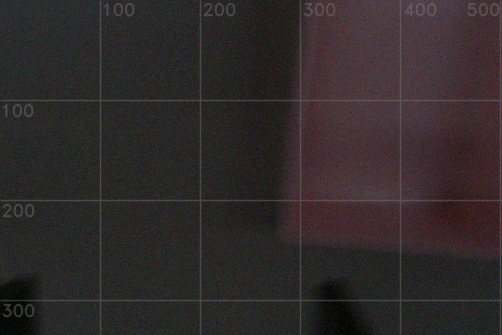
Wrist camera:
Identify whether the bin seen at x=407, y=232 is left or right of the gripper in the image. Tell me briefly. I'd say right.
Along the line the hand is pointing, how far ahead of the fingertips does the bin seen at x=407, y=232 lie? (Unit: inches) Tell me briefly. Around 13.8 inches forward.
